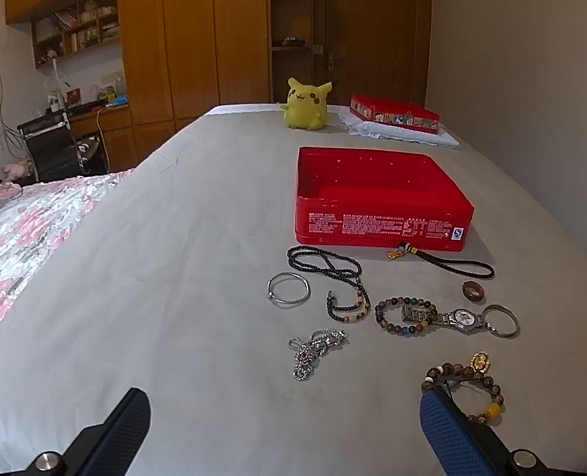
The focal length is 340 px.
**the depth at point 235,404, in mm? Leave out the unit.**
247

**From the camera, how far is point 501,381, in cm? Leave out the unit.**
25.7

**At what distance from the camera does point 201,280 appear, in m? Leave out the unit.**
0.383

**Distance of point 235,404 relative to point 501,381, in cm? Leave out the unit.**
25.2

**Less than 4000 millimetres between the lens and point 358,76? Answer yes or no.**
Yes.

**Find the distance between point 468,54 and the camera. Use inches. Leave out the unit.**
71.8

